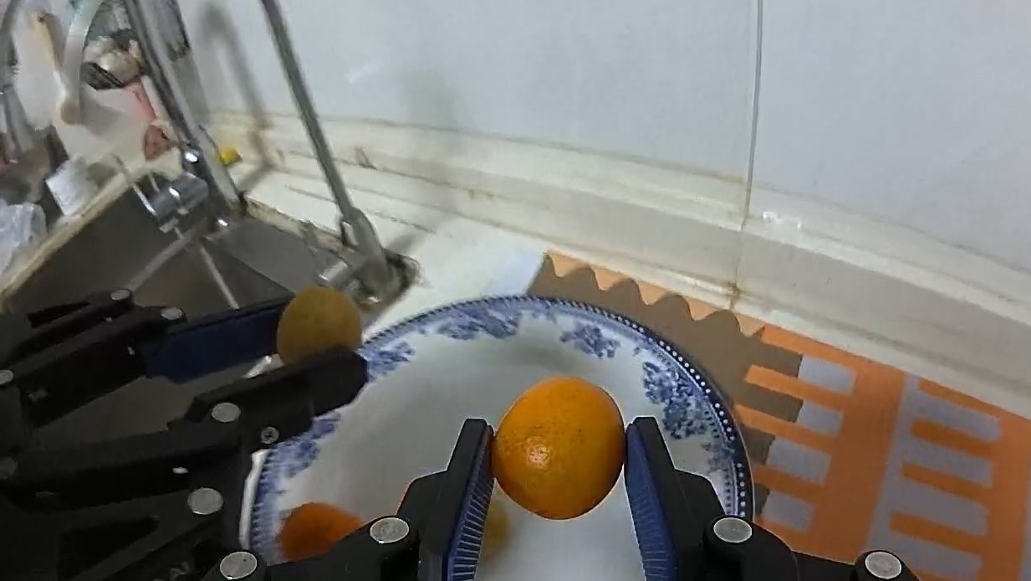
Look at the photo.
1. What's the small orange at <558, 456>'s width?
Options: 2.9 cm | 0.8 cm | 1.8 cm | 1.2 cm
2.9 cm
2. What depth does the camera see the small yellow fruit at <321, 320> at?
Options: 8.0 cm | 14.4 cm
14.4 cm
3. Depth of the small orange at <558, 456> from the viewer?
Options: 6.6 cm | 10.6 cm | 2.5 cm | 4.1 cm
10.6 cm
